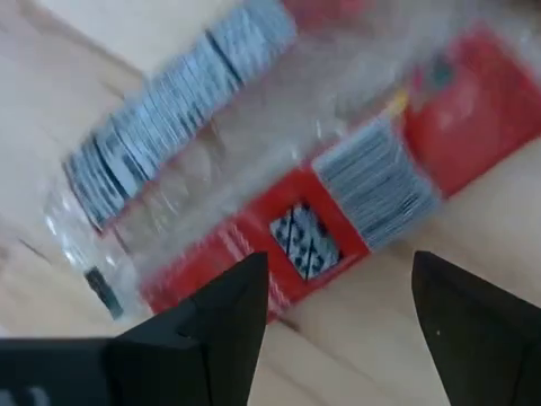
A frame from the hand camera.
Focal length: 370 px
Input: what is distance of the surface at <454, 164> to the camera
Give it in centimetres. A rough figure will do. Number only.
Output: 11
Input: what is distance of the surface at <539, 81> to the camera
Give it in centimetres. A rough figure will do. Number only.
Output: 11
Input: what is distance of the surface at <444, 122> to the camera
Give it in centimetres. A rough figure will do. Number only.
Output: 11
